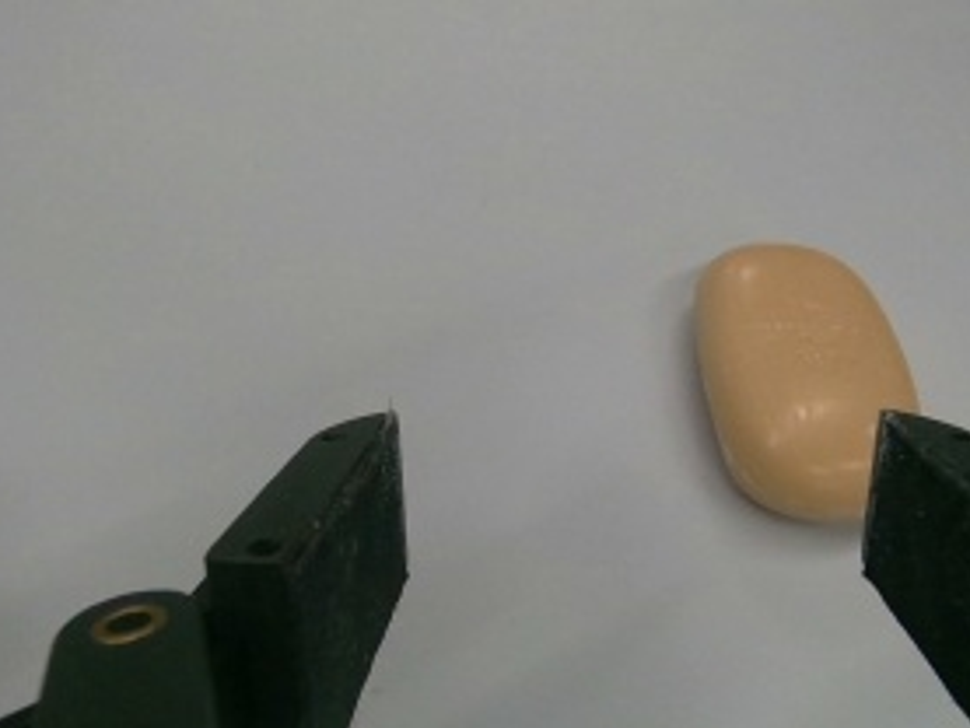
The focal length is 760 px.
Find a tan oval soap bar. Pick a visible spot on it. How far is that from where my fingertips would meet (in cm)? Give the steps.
Where the fingertips would meet: at (621, 470), depth ≈ 11.4 cm
Tan oval soap bar: at (807, 372), depth ≈ 19.9 cm
Ahead = object depth - fingertip depth = 19.9 - 11.4 = 8.5 cm
Right of the fingertips ≈ 5.6 cm
Down from the fingertips ≈ -2.0 cm
Straight-line distance = √(ahead² + right² + down²) = √(8.5² + 5.6² + (-2.0)²) = 10.4 cm
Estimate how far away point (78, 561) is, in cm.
17.5
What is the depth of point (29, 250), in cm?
22.8
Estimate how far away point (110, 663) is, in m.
0.06
